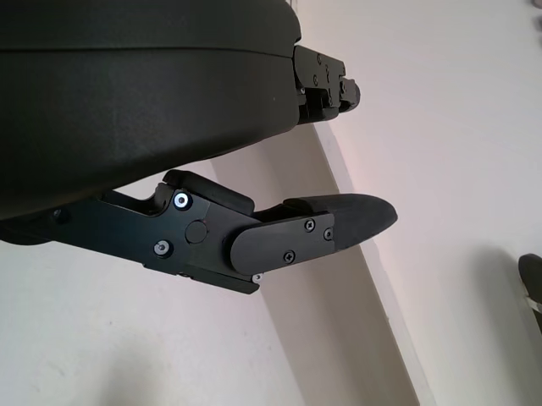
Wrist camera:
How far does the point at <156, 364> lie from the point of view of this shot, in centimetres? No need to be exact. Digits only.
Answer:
31
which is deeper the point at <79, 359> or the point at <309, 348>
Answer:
point at <309, 348>
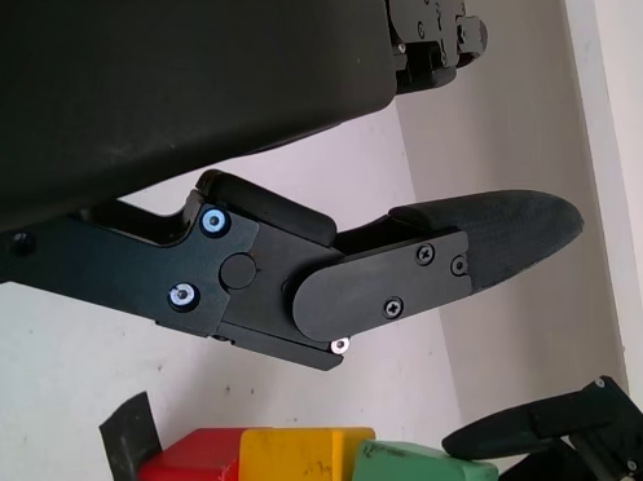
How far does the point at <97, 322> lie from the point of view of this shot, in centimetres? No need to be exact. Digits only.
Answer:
24
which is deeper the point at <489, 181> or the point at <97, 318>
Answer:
point at <489, 181>
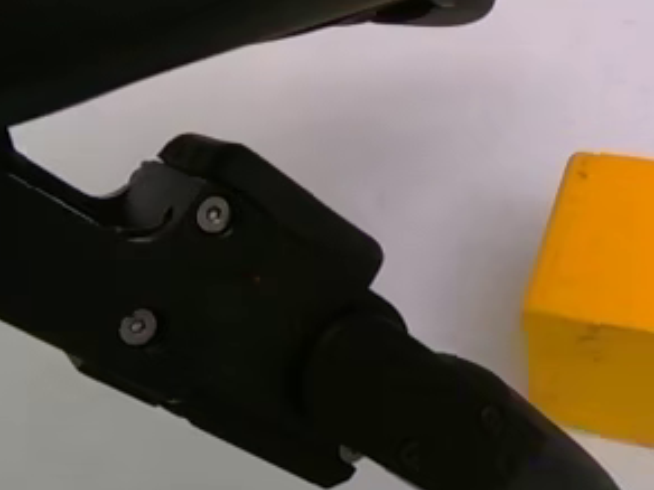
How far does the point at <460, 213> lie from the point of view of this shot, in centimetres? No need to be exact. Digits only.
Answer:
27
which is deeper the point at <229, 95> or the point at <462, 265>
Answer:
point at <229, 95>
